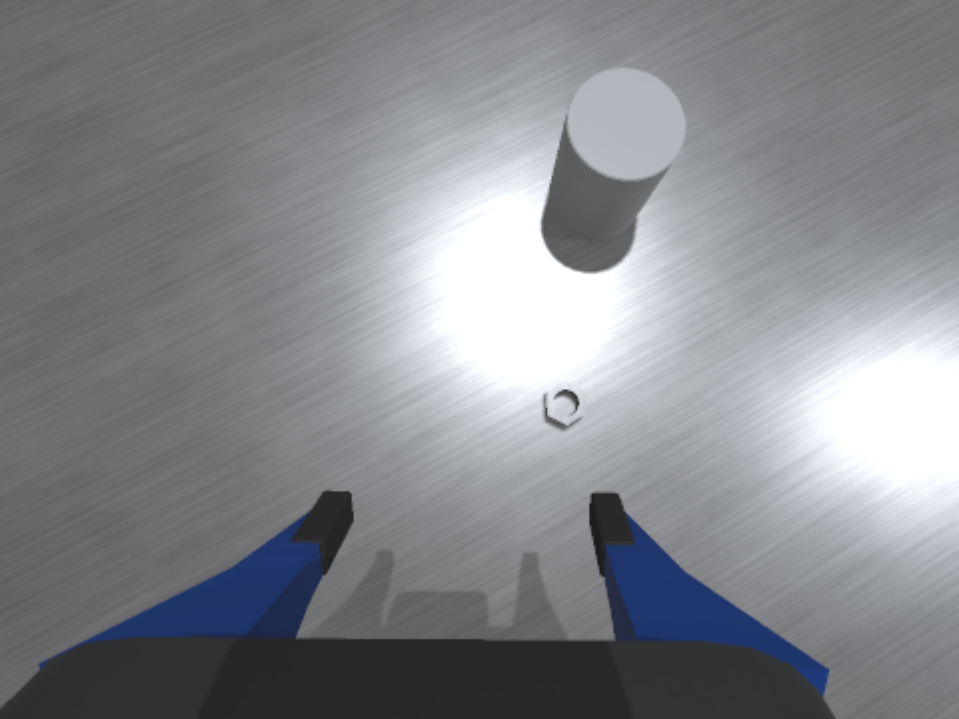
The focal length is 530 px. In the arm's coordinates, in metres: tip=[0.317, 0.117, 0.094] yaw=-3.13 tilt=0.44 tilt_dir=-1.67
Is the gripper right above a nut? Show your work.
Nut: pixel (578, 402)
Going straight down, the gripper lands at: (481, 467)
Gap right in the picture ≈ 0.039 m
Gap up in the picture ≈ 0.028 m
Picture right, in the arm's axes = (cos(yaw), sin(yaw)) = (cos(-3.13), sin(-3.13)) = (-1.000, -0.012)
Picture up, in the arm's axes = (-sin(yaw), cos(yaw)) = (0.012, -1.000)
Move = gap right × picture right + gap up × picture up = 0.039 × (-1.000, -0.012) + 0.028 × (0.012, -1.000) = (-0.039, -0.028) m
New position = tip + move = (0.317, 0.117) + (-0.039, -0.028) = (0.278, 0.089) m
Length of the move = √((-0.039)² + (-0.028)²) = 0.048 m
Lined up (within 0.02 m)? 0.048 ≥ 0.02, so no
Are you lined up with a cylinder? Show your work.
Cylinder: pixel (614, 152)
Going straight down, the gripper lands at: (481, 467)
Gap right in the picture ≈ 0.044 m
Gap up in the picture ≈ 0.109 m
Picture right, in the arm's axes = (cos(yaw), sin(yaw)) = (cos(-3.13), sin(-3.13)) = (-1.000, -0.012)
Picture up, in the arm's axes = (-sin(yaw), cos(yaw)) = (0.012, -1.000)
Move = gap right × picture right + gap up × picture up = 0.044 × (-1.000, -0.012) + 0.109 × (0.012, -1.000) = (-0.043, -0.110) m
New position = tip + move = (0.317, 0.117) + (-0.043, -0.110) = (0.274, 0.007) m
Length of the move = √((-0.043)² + (-0.110)²) = 0.118 m
Lined up (within 0.02 m)? 0.118 ≥ 0.02, so no
